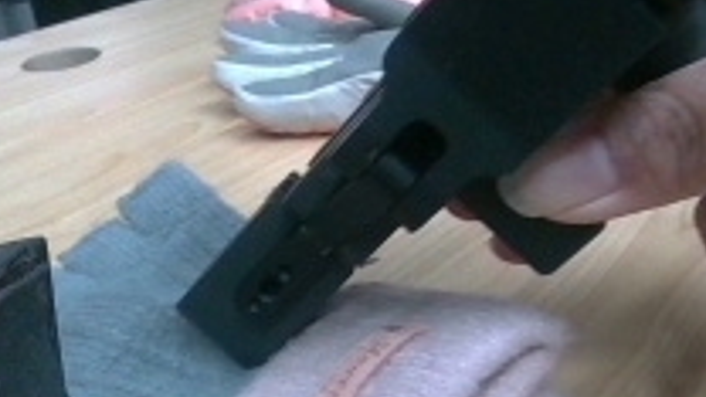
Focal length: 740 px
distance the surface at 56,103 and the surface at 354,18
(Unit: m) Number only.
0.170

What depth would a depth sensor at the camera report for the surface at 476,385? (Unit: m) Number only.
0.141

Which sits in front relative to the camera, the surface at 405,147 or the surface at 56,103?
surface at 405,147

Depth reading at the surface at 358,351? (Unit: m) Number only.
0.153

